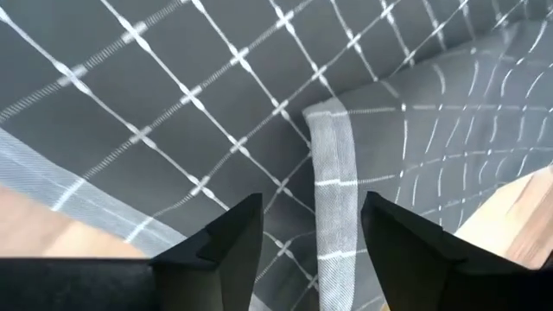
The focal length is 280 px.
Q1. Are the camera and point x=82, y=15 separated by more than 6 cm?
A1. yep

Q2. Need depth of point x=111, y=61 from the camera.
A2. It's 11.9 cm away.

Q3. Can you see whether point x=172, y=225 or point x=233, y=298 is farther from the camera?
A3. The more distant is point x=172, y=225.

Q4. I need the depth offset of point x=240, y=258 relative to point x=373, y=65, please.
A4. My estimate is -10.5 cm.

